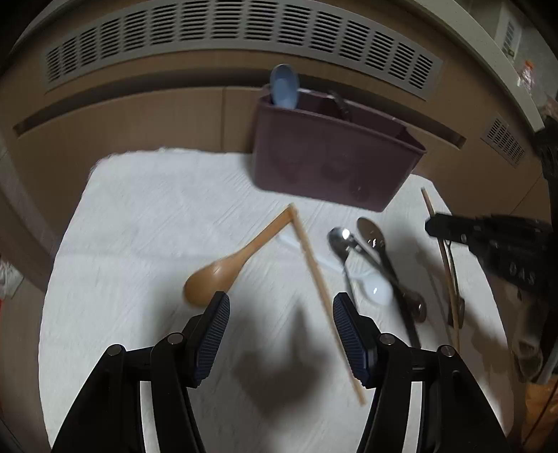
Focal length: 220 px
Query: Estimate the camera's range to the point at (371, 97).
A. 9.7 inches
B. 16.1 inches
Result: A
Query: Tell me the distance from the camera to the point at (402, 345).
A. 1.7 inches
B. 2.6 inches
Result: B
Query: depth from camera for the point at (322, 263)
A. 18.3 inches
B. 12.0 inches
C. 5.1 inches
D. 7.8 inches
Result: D
Query: Next: the point at (254, 296) or the point at (168, 349), which is closer to the camera?
A. the point at (254, 296)
B. the point at (168, 349)
Result: B
Query: Work out how far the point at (375, 74) is from the camera's viewpoint.
A. 13.3 inches
B. 8.5 inches
Result: B
Query: How far off is the point at (191, 69) from whoever took this picture?
A. 4.0 inches
B. 15.0 inches
C. 7.8 inches
D. 28.8 inches
Result: C
